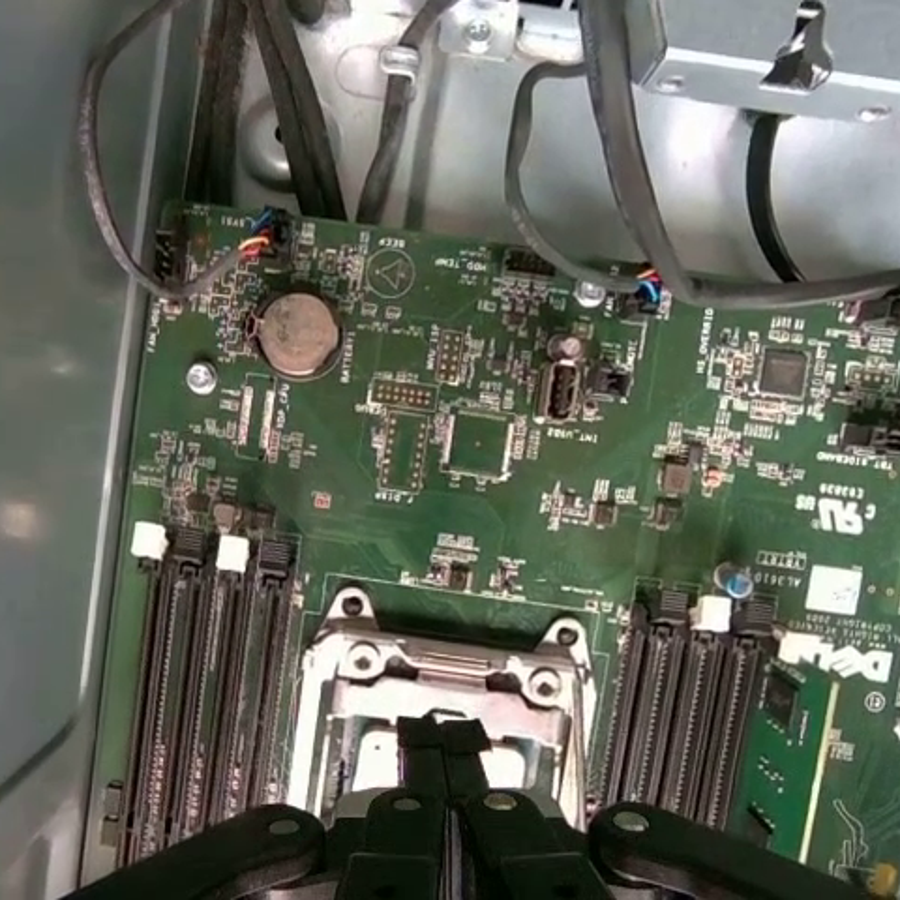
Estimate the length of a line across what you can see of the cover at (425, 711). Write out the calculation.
Actual size ≈ 7.5 cm
Endpoints: (299, 700), (590, 727)
Size in pixels = √((590 - 299)² + (727 - 700)²) = 292 px
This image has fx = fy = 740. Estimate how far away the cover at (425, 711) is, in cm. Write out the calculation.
Distance = focal length · actual size / size in pixels = 740 · 7.5 / 292 = 19.0 cm
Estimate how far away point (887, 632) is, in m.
0.190
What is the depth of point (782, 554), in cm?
18.9
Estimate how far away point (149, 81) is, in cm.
17.4
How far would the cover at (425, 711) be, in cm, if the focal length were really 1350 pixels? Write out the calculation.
Distance = focal length · actual size / size in pixels = 1350 · 7.5 / 292 = 34.7 cm
